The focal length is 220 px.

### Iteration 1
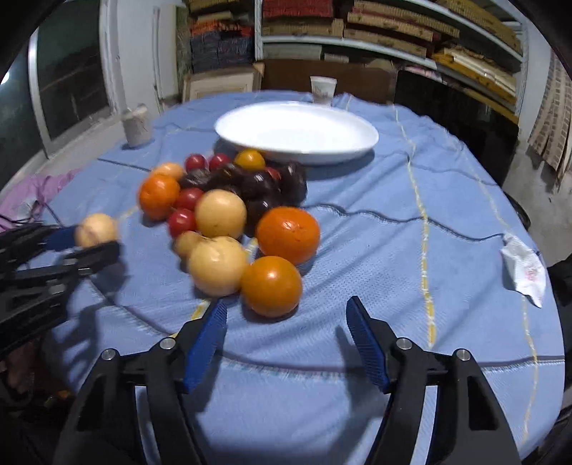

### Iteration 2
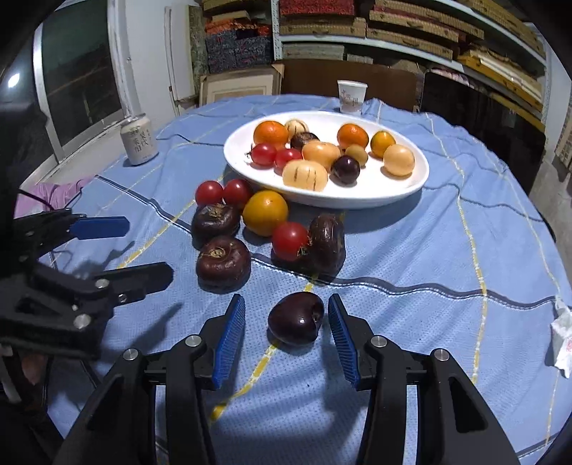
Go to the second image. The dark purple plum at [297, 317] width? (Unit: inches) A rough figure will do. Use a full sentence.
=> For the dark purple plum at [297, 317], the width is 1 in.
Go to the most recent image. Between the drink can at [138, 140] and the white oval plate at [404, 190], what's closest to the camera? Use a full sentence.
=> Weighing the drink can at [138, 140] against the white oval plate at [404, 190] for camera distance, the nearer is the white oval plate.
